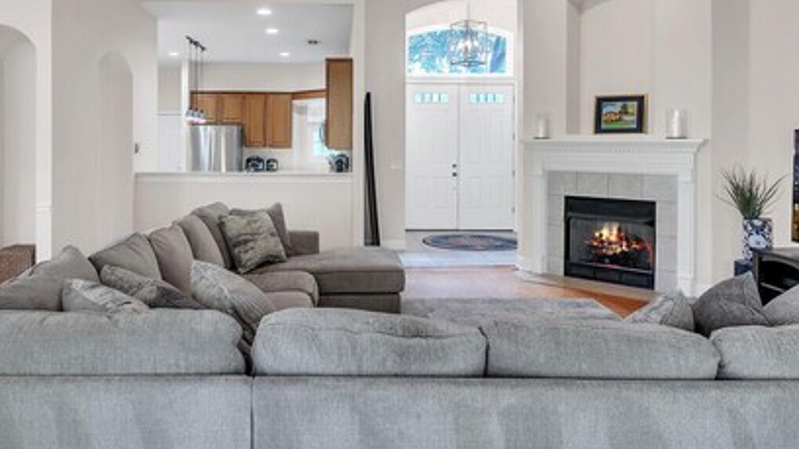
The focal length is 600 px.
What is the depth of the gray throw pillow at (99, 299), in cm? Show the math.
Edges: (61, 301), (148, 307)
Actual size ≈ 27.4 cm
Size in the image = sqrt((148 - 61)^2 + (307 - 301)^2) = 87 px
Depth = focal length * actual size / size in the image = 600 * 27.4 / 87 = 189.0 cm
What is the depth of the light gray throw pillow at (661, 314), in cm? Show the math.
Edges: (627, 317), (695, 328)
Actual size ≈ 21.6 cm
Size in the image = sqrt((695 - 627)^2 + (328 - 317)^2) = 69 px
Depth = focal length * actual size / size in the image = 600 * 21.6 / 69 = 187.8 cm
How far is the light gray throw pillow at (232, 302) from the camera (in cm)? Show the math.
Edges: (192, 262), (260, 322)
Actual size ≈ 31.3 cm
Size in the image = sqrt((260 - 192)^2 + (322 - 262)^2) = 91 px
Depth = focal length * actual size / size in the image = 600 * 31.3 / 91 = 206.4 cm
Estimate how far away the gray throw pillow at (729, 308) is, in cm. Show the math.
Edges: (693, 318), (761, 299)
Actual size ≈ 22.6 cm
Size in the image = sqrt((761 - 693)^2 + (318 - 299)^2) = 71 px
Depth = focal length * actual size / size in the image = 600 * 22.6 / 71 = 191.0 cm
